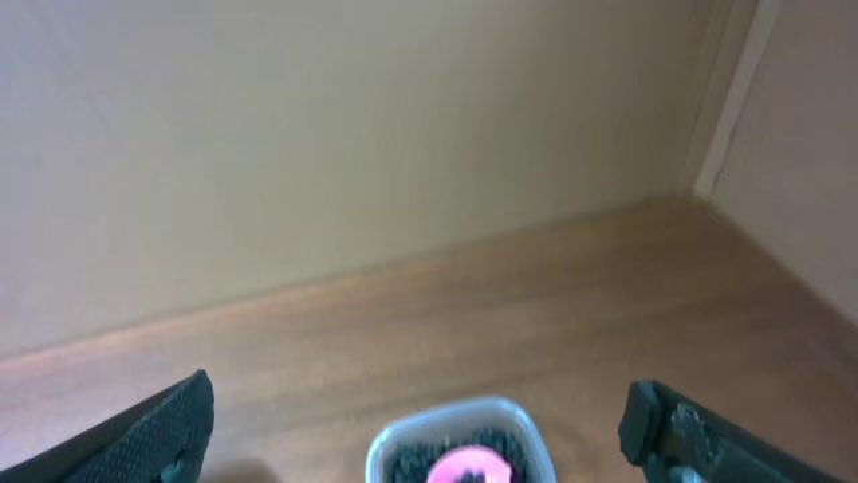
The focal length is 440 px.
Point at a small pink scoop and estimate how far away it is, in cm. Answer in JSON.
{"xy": [469, 458], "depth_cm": 41.1}
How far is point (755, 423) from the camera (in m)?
0.436
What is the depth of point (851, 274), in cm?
49.7
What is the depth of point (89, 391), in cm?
58.2
